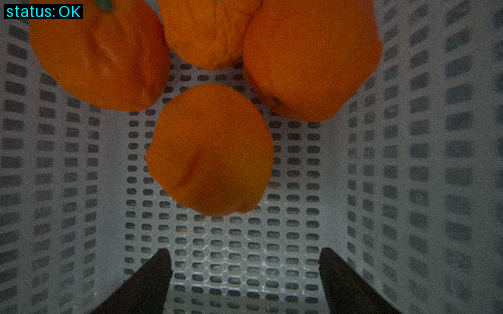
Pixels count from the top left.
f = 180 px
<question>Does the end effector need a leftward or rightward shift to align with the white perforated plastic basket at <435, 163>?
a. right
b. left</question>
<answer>a</answer>
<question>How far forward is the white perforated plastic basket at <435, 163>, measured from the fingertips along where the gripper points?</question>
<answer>0.7 cm</answer>
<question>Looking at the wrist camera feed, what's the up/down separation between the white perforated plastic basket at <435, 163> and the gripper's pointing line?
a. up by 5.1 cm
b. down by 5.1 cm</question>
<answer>a</answer>
